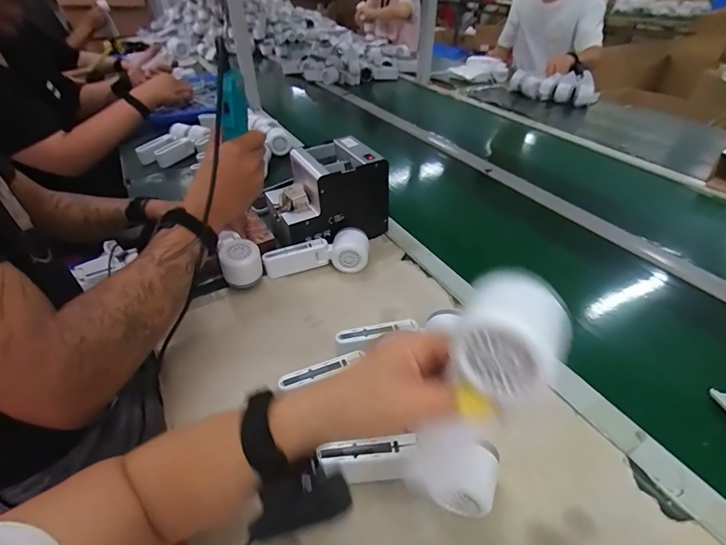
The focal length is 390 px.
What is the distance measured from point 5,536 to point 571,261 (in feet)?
5.10

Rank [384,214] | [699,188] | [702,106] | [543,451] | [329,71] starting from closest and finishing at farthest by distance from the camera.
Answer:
[543,451] < [384,214] < [699,188] < [329,71] < [702,106]

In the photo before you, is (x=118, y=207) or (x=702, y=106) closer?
(x=118, y=207)

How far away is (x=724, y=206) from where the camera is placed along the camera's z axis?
80.0cm

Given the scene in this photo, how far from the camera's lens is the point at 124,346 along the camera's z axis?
395 millimetres

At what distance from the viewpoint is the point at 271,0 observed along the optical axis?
2.02 metres

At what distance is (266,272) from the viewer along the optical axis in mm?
611

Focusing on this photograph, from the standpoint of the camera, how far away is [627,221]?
94.8 cm

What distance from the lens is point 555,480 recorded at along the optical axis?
377 millimetres

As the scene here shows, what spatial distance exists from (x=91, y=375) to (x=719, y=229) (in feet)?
3.57

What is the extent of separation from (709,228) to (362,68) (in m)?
1.16

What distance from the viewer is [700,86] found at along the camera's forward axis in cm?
195.0

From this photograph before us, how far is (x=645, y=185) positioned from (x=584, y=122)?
42.0 cm

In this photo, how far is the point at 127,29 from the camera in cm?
213.4

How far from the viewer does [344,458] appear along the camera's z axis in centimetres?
35.9

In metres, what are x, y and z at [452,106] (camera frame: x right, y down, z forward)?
(0.352, -0.650, 1.521)

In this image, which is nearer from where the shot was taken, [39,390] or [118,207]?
[39,390]

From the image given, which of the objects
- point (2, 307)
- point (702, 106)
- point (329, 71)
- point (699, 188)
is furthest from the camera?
point (702, 106)

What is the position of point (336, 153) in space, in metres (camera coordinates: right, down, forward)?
(-0.047, -0.209, 0.683)

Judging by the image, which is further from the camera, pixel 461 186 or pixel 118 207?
pixel 461 186

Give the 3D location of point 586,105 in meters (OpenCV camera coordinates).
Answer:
(0.696, -0.519, 1.211)

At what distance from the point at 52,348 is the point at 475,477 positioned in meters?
0.39

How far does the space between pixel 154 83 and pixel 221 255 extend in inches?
29.71
